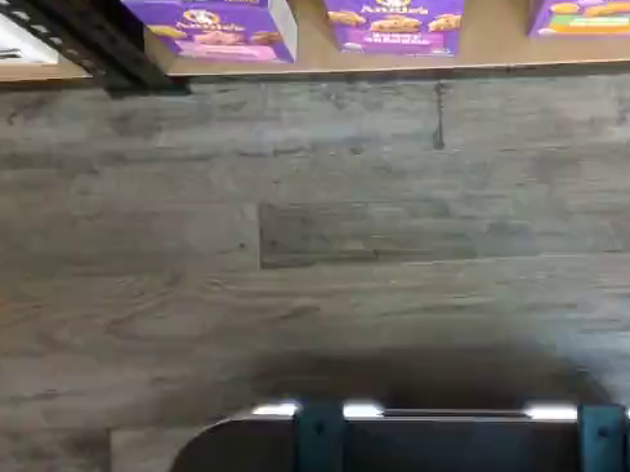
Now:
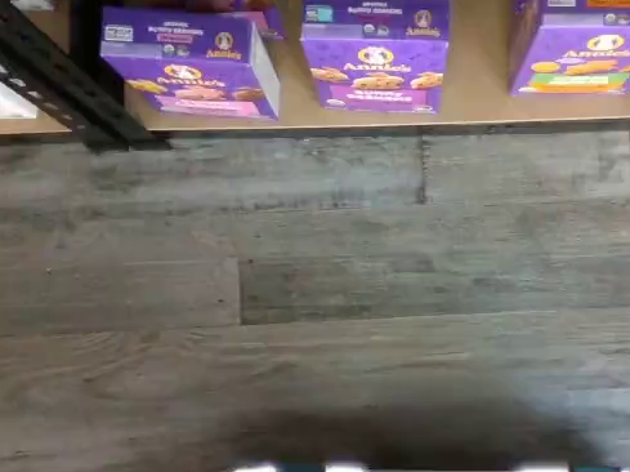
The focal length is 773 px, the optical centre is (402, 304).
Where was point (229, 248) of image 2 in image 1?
[249, 193]
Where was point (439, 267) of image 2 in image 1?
[456, 212]
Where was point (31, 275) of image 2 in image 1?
[57, 219]
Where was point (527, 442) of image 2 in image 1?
[540, 384]
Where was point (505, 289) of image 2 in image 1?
[521, 234]
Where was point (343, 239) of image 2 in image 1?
[360, 184]
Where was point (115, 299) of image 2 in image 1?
[138, 243]
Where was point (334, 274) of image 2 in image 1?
[351, 219]
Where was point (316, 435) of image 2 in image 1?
[335, 376]
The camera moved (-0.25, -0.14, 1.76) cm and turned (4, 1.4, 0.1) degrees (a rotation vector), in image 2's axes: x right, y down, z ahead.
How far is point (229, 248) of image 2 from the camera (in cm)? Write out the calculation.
In image 1: (249, 193)
Lens distortion: small
With the camera's turn undone = (249, 193) rotated by (-4, -1.4, -0.1) degrees = (230, 247)
Parallax in x = 230 - 229 = 1 px, too small to triangulate
Depth by eye ≈ 98.3 cm
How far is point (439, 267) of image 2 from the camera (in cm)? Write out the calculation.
In image 1: (456, 212)
Lens distortion: small
With the camera's turn undone = (456, 212) rotated by (-4, -1.4, -0.1) degrees = (437, 266)
Parallax in x = 437 - 439 = -2 px, too small to triangulate
Depth by eye ≈ 98.0 cm
